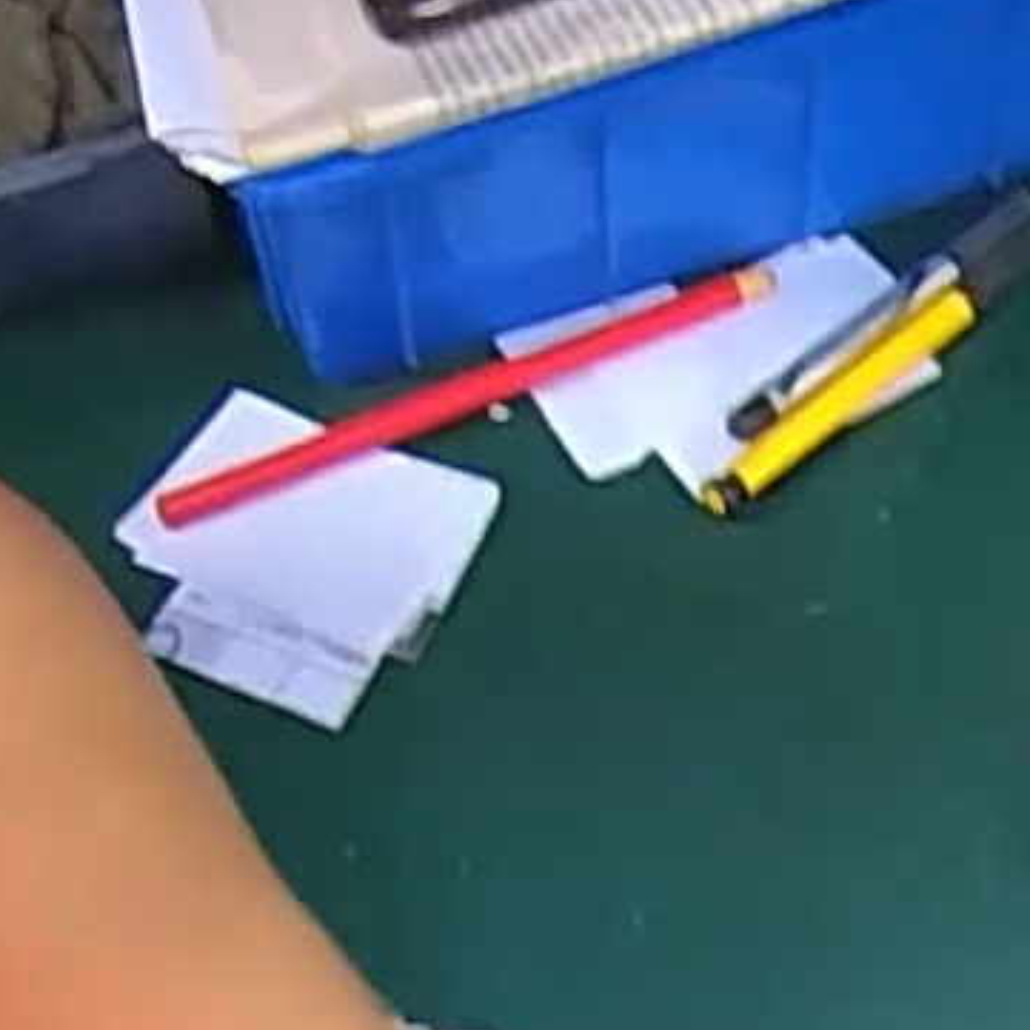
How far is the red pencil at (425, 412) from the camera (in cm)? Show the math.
Edges: (156, 516), (769, 272)
Real size across the view ≈ 16.7 cm
Size in pixels = √((769 − 156)² + (516 − 272)²) = 660 px
Focal length ≈ 1960 px
Distance from the camera = focal length × real size ÷ size in pixels = 1960 × 16.7 ÷ 660 = 49.6 cm
